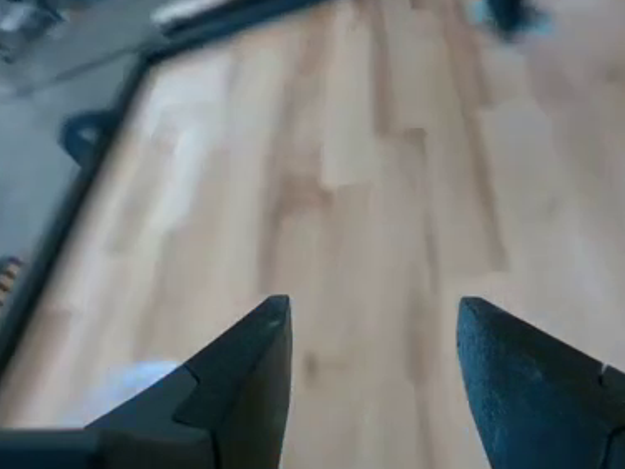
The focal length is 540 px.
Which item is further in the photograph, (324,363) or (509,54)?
(509,54)

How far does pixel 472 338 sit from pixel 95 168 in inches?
22.70

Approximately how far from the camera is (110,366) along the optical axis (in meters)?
0.409

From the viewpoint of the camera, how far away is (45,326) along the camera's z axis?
0.471 meters

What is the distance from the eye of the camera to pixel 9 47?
160.61 inches

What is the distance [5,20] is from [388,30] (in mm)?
4400

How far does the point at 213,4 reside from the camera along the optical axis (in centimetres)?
74.1

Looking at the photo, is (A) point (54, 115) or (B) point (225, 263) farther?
(A) point (54, 115)

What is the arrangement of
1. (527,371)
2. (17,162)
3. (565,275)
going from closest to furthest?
1. (527,371)
2. (565,275)
3. (17,162)

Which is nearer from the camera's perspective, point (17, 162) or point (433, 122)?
point (433, 122)

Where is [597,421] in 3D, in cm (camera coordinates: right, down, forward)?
(3.2, 2.1, 6.0)

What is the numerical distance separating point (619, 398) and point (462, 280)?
0.270 meters

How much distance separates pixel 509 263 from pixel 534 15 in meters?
0.261

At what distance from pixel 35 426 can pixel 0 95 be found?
3903 mm

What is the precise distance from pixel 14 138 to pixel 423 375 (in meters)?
3.360

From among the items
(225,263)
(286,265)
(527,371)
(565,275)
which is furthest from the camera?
(225,263)

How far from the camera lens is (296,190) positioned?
0.447 m

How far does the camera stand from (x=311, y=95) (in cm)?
52.6

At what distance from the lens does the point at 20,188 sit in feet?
8.724

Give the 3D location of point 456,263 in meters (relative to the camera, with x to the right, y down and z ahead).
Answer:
(0.091, 0.018, 0.338)

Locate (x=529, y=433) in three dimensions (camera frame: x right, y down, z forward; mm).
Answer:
(31, 28, 76)

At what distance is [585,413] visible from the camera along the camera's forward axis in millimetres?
62

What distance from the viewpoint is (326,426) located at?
0.308 meters
